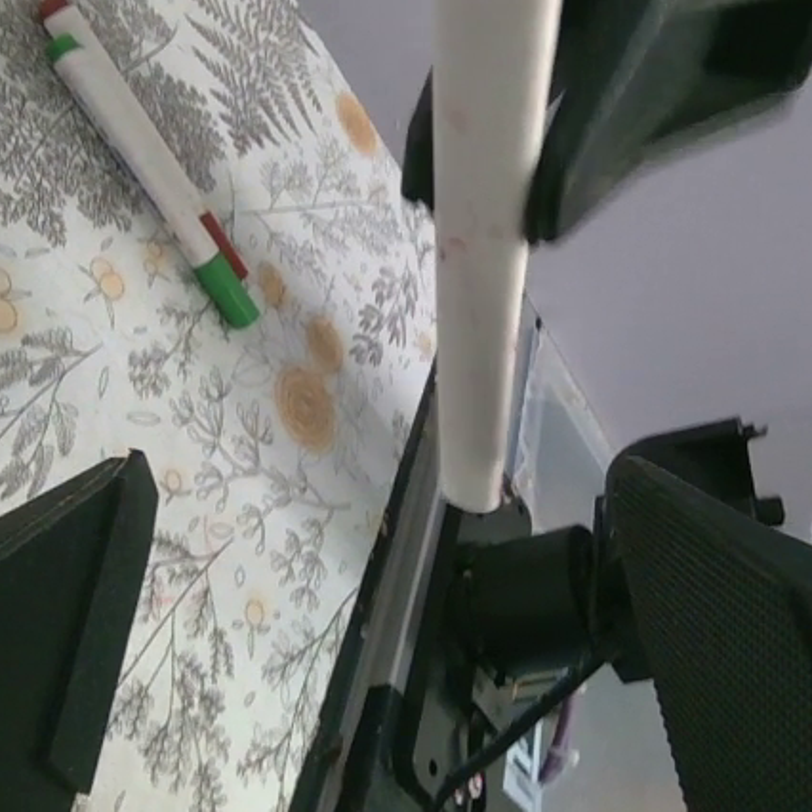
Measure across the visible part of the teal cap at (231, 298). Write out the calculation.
Actual size: about 2.9 cm
Edge pixels: (208, 262), (248, 325)
Size in the image = sqrt((248 - 208)^2 + (325 - 262)^2) = 75 px
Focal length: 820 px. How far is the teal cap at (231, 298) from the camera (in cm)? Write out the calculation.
Depth = focal length * actual size / size in the image = 820 * 2.9 / 75 = 31.7 cm
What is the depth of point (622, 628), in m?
0.33
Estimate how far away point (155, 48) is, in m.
0.35
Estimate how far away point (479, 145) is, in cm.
9.7
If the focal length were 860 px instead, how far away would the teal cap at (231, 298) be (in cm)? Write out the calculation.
Depth = focal length * actual size / size in the image = 860 * 2.9 / 75 = 33.3 cm
